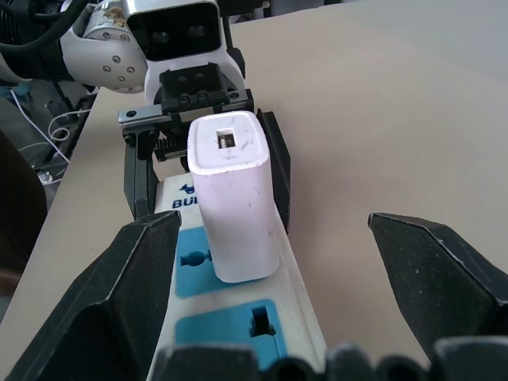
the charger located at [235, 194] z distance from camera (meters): 0.092
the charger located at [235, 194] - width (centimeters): 2.3
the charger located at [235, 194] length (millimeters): 60
